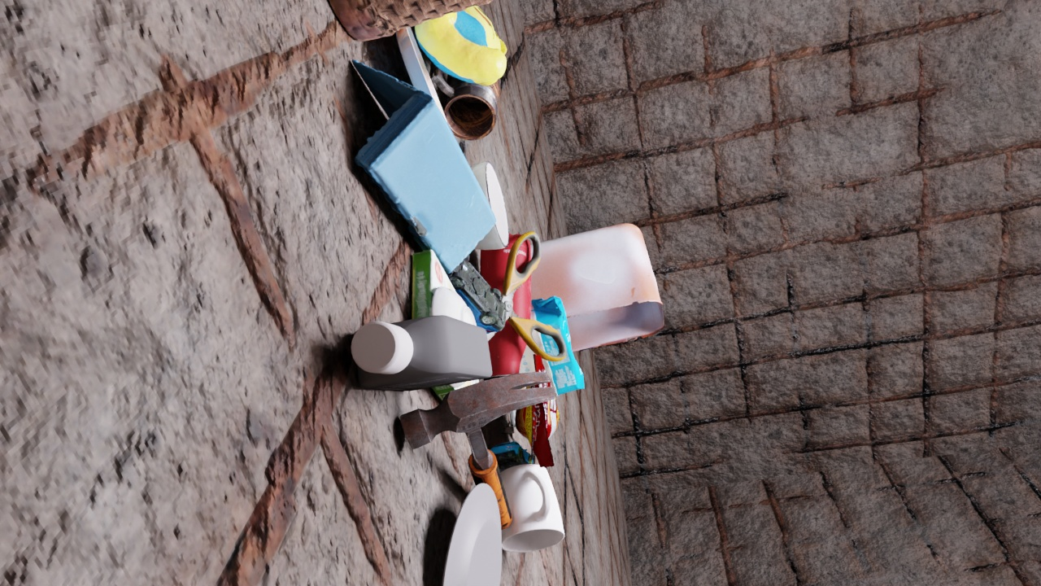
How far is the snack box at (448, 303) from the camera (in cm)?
80.8
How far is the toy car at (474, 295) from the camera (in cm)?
89.8
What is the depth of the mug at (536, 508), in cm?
93.6
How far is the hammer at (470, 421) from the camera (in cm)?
77.6
